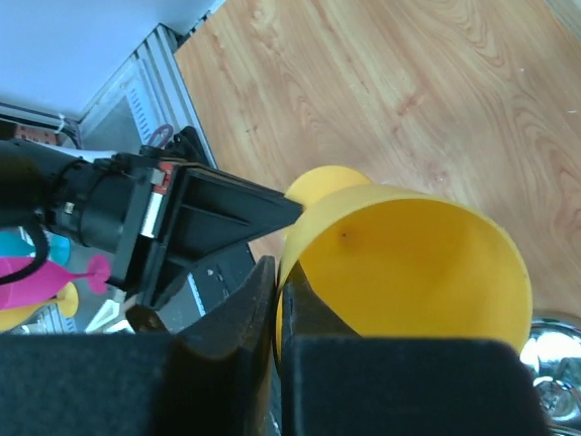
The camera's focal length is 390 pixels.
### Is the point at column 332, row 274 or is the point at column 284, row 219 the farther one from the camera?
The point at column 284, row 219 is the farther one.

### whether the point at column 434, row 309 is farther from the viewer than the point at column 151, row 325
No.

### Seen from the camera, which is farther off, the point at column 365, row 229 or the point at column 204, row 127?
I think the point at column 204, row 127.

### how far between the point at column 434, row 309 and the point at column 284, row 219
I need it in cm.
roughly 12 centimetres

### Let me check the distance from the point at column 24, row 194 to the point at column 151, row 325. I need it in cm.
14 centimetres or so.

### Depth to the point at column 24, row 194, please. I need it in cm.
Close to 23 centimetres.

